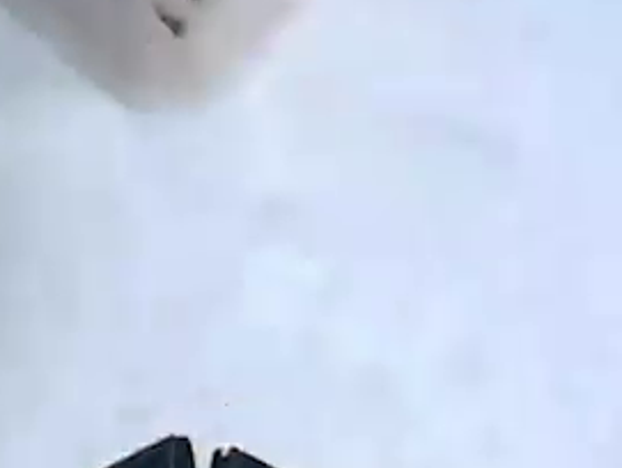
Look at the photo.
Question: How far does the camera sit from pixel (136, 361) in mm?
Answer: approx. 220 millimeters

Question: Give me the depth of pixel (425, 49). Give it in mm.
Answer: approx. 265 millimeters

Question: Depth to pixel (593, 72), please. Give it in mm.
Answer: approx. 280 millimeters

